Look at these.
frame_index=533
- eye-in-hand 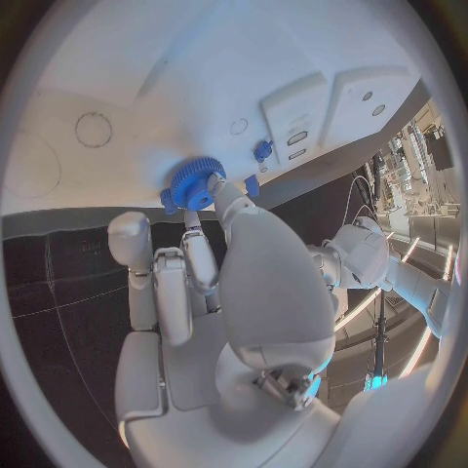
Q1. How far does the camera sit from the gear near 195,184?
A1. Roughly 4.9 inches.

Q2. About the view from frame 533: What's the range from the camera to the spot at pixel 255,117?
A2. Roughly 3.5 inches.

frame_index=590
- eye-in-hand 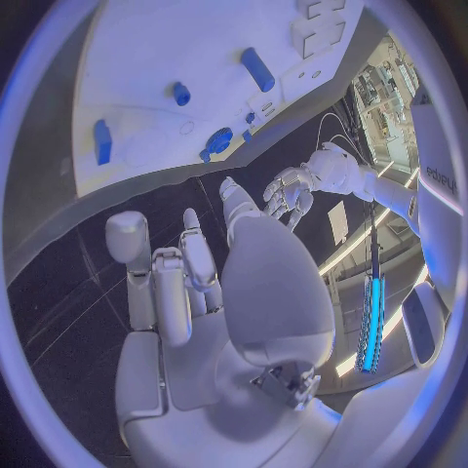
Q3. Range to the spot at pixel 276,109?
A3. Roughly 9.5 inches.

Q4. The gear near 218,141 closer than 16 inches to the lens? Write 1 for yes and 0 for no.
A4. 1

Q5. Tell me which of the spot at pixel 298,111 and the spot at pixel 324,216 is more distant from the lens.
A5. The spot at pixel 324,216.

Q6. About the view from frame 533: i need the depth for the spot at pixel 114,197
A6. Roughly 4.1 inches.

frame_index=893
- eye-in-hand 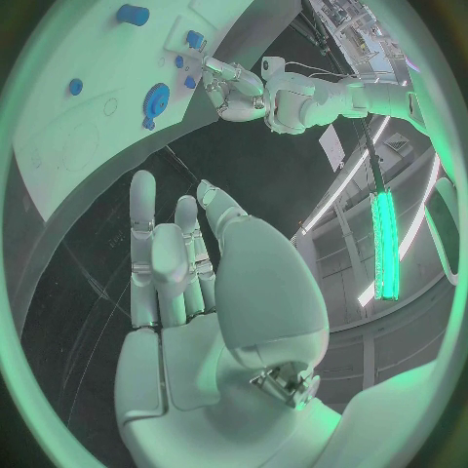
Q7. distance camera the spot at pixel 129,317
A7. Roughly 19.8 inches.

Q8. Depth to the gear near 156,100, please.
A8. Roughly 6.7 inches.

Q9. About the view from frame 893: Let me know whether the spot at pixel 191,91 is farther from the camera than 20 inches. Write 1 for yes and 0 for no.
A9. 0

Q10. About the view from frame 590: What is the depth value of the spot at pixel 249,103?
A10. Roughly 7.1 inches.

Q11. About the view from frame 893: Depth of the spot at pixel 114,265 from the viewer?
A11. Roughly 20.4 inches.

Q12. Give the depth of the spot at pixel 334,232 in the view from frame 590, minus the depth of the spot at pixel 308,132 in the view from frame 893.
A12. 7.2 inches.

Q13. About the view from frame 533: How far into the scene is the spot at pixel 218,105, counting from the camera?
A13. Roughly 2.7 inches.

